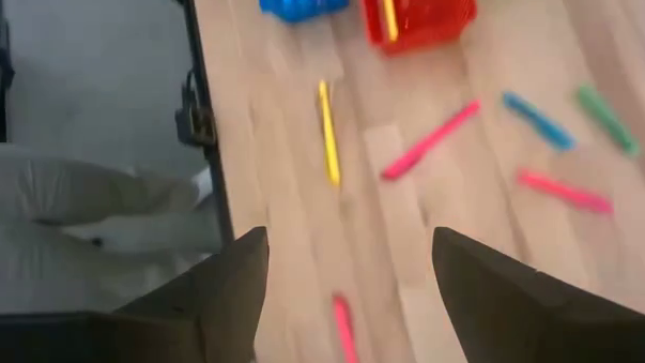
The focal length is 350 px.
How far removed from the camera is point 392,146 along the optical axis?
0.415 metres

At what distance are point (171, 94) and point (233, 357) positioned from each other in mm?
1709

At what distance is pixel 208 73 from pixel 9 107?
217.1 cm

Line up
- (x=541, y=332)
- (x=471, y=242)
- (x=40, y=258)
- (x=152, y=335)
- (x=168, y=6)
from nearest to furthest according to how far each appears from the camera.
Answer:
(x=152, y=335)
(x=541, y=332)
(x=471, y=242)
(x=40, y=258)
(x=168, y=6)

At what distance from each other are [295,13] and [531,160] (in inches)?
12.92

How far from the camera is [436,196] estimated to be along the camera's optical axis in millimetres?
392

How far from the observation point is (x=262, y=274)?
9.5 cm

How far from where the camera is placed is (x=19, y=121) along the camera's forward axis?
1.892m

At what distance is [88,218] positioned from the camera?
3.006ft

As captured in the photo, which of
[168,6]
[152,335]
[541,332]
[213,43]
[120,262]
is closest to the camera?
[152,335]

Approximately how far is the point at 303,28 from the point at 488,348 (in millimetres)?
467

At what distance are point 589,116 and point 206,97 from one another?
470 millimetres

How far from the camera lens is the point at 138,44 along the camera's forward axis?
1.687 meters

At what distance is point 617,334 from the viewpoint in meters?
0.049

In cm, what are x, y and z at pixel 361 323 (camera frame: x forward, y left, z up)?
(40.0, -4.5, -16.5)

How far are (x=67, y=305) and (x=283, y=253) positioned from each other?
0.608 meters

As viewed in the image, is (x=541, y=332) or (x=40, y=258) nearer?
(x=541, y=332)

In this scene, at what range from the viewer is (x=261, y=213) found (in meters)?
0.455

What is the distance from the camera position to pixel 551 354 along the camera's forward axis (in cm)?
6.0

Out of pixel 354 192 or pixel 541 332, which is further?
pixel 354 192

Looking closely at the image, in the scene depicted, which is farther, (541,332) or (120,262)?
(120,262)

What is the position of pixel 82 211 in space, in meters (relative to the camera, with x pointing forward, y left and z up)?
(0.880, 0.619, -0.077)

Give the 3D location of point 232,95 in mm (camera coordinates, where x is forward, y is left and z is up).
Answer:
(491, 128, 122)
